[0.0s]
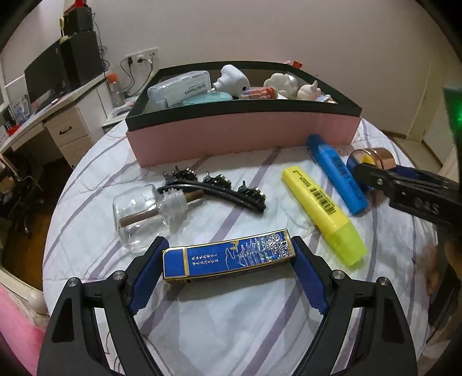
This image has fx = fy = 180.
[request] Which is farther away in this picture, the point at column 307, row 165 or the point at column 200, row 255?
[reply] The point at column 307, row 165.
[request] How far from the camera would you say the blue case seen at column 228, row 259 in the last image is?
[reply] Roughly 0.09 m.
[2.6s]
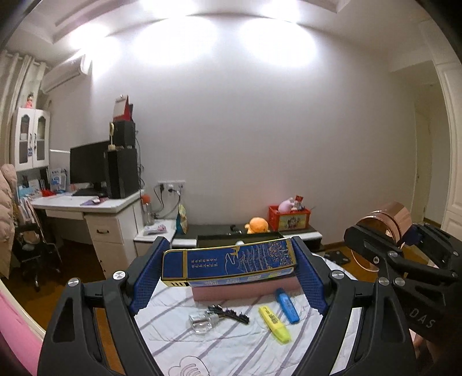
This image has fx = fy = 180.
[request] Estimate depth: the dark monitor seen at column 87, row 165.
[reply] Roughly 1.24 m.
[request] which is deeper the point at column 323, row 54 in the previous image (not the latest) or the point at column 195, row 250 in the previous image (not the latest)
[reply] The point at column 323, row 54 in the previous image (not the latest).
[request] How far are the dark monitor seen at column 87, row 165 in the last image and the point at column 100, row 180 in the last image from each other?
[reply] Roughly 0.21 m.
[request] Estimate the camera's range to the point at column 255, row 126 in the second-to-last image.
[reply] Roughly 0.17 m.
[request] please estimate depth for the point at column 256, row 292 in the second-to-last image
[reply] Roughly 0.10 m.
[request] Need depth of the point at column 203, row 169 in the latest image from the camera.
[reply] Roughly 1.49 m.
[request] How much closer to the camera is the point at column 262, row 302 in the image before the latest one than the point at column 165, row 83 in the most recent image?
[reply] 1.21 m.
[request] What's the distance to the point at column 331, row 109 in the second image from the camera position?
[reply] Roughly 1.44 m.
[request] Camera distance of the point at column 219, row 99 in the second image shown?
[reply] Roughly 1.37 m.
